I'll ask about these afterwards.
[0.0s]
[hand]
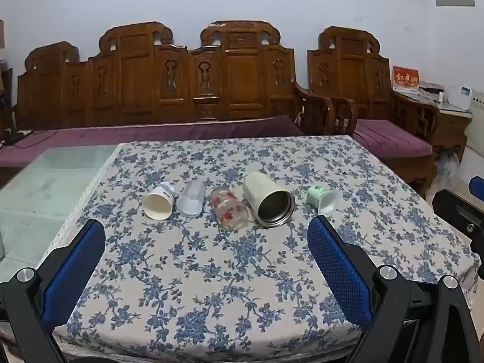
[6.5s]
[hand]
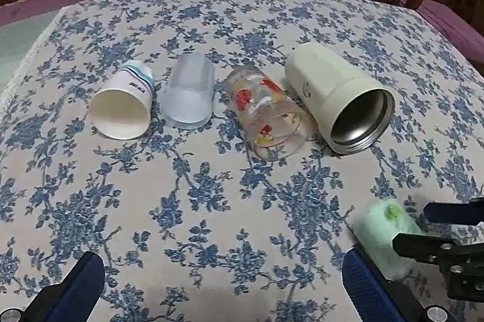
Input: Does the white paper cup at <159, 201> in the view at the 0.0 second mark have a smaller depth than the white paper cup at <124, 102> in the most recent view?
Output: no
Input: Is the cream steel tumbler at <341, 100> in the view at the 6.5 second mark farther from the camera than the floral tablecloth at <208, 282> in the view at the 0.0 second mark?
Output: no
